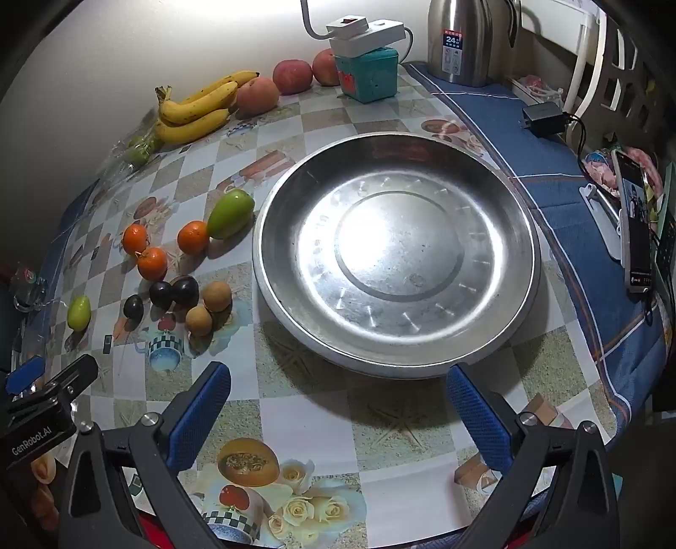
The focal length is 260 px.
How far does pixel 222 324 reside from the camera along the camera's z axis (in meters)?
0.212

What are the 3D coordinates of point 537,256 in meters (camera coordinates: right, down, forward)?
(0.158, -0.027, 0.158)

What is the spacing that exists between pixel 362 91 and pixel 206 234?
0.995 feet

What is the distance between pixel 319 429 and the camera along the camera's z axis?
0.165m

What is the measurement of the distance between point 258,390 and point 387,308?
119 mm

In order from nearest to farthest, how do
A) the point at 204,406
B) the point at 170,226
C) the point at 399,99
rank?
the point at 204,406
the point at 170,226
the point at 399,99

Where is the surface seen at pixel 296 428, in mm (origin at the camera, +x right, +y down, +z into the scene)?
(-29, 100, 167)

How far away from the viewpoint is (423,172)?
24.2 cm

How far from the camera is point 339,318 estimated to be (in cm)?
19.7

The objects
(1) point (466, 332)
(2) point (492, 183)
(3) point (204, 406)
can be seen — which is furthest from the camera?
(2) point (492, 183)

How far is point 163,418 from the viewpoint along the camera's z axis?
0.209 ft

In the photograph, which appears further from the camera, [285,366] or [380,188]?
[380,188]

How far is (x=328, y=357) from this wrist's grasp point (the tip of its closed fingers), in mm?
28

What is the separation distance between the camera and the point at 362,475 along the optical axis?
0.475ft

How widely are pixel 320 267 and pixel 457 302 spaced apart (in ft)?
0.379

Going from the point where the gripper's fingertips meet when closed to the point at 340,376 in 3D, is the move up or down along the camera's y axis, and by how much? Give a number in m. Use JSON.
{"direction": "down", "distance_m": 0.026}

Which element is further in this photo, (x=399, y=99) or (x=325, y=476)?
(x=399, y=99)

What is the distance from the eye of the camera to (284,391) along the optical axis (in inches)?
7.17

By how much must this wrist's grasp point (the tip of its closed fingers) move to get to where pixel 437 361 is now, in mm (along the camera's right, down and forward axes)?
(61, 7, 18)

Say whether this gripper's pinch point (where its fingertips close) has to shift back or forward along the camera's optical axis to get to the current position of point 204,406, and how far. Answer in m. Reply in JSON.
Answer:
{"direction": "back", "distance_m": 0.049}

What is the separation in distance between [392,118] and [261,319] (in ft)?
1.014

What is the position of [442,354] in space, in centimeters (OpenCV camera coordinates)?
(7.0, 4.2, 15.8)

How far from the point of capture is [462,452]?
14.0 cm

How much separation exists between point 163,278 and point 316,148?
9.29 inches

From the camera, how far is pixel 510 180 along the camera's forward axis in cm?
22.9

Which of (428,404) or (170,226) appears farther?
(170,226)

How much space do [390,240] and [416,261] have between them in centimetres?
3.0
